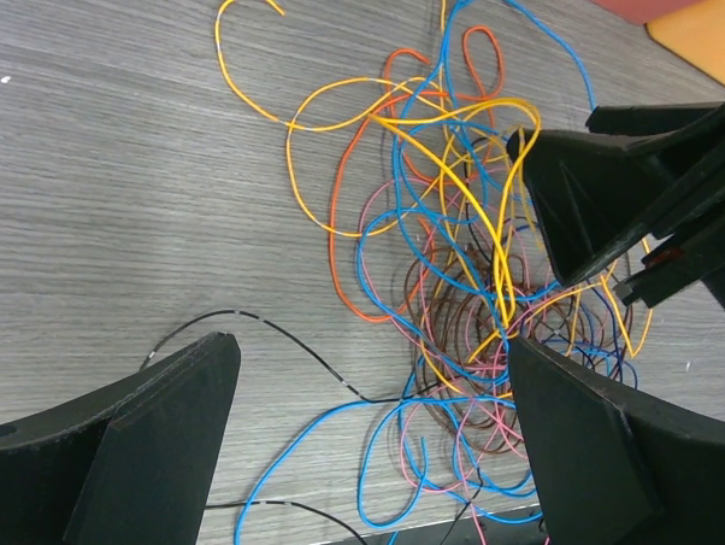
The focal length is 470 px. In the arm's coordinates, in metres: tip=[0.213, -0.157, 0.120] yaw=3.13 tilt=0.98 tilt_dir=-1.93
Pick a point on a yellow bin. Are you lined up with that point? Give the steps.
Yellow bin: at (717, 35)
Where the gripper would land if lowered straight down: (281, 330)
Gap right in the image ~ 0.313 m
Gap up in the image ~ 0.212 m
Image right, in the arm's axes = (cos(yaw), sin(yaw)) = (cos(3.13), sin(3.13)) = (-1.000, 0.012)
Image up, in the arm's axes = (-sin(yaw), cos(yaw)) = (-0.012, -1.000)
Move = gap right * image right + gap up * image up = 0.313 * (-1.000, 0.012) + 0.212 * (-0.012, -1.000) = (-0.316, -0.208) m
New position = tip + move = (0.213, -0.157) + (-0.316, -0.208) = (-0.103, -0.365) m
Distance to move = sqrt((-0.316)**2 + (-0.208)**2) = 0.378 m
Lined up (within 0.02 m)? 0.378 >= 0.02, so no
